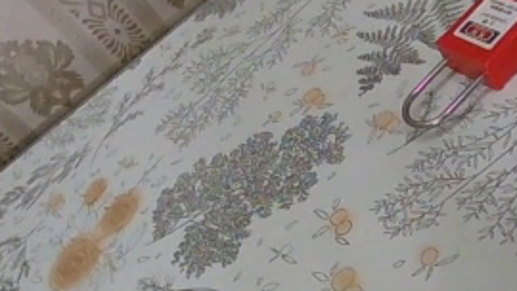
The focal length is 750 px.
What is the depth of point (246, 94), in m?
0.473
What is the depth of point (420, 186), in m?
0.359
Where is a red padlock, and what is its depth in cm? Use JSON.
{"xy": [483, 44], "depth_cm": 36.2}
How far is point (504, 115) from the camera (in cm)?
35.7
